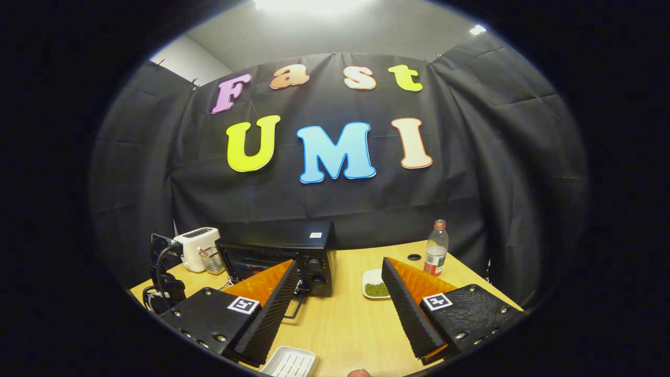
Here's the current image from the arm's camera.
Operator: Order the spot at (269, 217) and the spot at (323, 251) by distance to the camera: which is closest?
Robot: the spot at (323, 251)
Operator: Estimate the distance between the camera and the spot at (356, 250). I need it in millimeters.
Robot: 670 millimetres
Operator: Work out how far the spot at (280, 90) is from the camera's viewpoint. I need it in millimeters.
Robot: 706 millimetres
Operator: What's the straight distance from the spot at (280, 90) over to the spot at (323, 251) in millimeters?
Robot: 885 millimetres
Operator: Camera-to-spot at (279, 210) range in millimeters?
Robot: 711 millimetres
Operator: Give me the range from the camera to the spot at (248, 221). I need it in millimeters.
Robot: 727 millimetres
